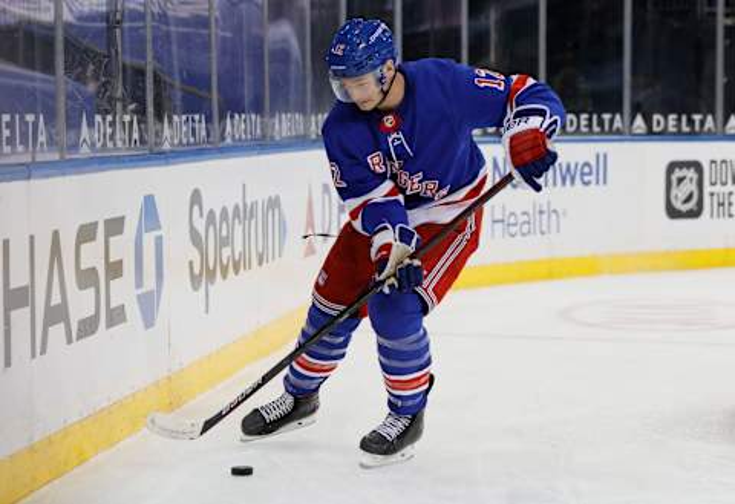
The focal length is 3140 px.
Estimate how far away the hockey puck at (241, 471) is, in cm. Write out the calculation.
Edges: (230, 470), (253, 470)
Real span ≈ 5.4 cm
Span in pixels = 253 − 230 = 23 px
Distance from the camera = focal length × real span ÷ span in pixels = 3140 × 5.4 ÷ 23 = 737.2 cm
